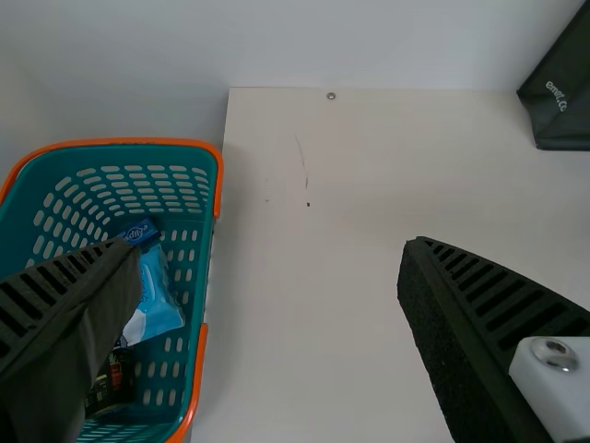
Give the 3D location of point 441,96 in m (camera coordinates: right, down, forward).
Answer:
(0.243, -0.198, 0.595)

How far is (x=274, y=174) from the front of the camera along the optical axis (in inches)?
20.53

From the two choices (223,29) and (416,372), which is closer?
(416,372)

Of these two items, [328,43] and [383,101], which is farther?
[383,101]

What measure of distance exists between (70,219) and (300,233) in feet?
1.142

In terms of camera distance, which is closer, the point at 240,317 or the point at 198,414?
the point at 198,414

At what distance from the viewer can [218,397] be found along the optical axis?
39.1 centimetres

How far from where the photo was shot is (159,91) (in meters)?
0.601

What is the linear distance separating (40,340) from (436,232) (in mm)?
480

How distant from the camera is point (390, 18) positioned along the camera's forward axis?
19.27 inches

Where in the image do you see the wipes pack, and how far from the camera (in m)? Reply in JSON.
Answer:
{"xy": [159, 297], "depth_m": 0.523}

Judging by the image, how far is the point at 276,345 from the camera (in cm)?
41.7

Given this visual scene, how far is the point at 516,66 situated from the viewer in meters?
0.562

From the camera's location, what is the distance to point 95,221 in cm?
58.7

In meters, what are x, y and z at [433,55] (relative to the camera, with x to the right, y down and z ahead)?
(0.211, -0.243, 0.543)

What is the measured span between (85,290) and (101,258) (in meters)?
0.015

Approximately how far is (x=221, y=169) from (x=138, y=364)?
305 millimetres

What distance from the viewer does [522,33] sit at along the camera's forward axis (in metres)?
0.511

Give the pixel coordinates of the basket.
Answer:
(195,268)
